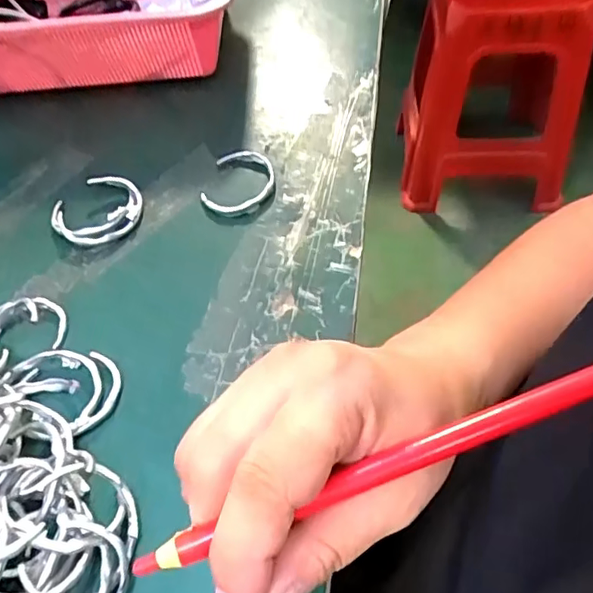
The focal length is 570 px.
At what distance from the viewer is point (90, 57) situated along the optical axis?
504mm

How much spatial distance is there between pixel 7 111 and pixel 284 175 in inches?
10.97

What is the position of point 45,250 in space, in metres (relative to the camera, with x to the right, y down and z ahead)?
(-0.187, -0.034, 0.425)

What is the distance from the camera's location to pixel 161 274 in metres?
0.409

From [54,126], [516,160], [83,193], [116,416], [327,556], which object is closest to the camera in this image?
[327,556]

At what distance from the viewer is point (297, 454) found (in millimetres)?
157

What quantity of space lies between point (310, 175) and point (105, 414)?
0.778 feet

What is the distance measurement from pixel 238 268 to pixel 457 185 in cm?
101.9

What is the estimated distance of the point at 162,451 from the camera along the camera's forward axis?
0.326 metres

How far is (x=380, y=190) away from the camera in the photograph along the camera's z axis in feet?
5.282

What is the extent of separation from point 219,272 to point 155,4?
0.331 m

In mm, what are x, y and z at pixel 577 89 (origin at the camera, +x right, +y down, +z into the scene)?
(596, -439, 1208)

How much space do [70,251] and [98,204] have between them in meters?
0.046

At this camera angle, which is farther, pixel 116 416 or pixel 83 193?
pixel 83 193

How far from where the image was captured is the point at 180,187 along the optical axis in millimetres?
455

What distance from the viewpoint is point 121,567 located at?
0.929ft

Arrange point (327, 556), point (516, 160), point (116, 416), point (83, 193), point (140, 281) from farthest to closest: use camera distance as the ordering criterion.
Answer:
point (516, 160), point (83, 193), point (140, 281), point (116, 416), point (327, 556)

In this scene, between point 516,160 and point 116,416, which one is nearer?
point 116,416

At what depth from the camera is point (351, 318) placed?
0.371 meters

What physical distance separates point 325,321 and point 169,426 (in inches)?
4.61

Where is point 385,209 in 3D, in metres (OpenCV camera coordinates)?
(0.256, -0.251, 1.640)

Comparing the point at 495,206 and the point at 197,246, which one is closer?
the point at 197,246

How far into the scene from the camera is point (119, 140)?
0.495 m
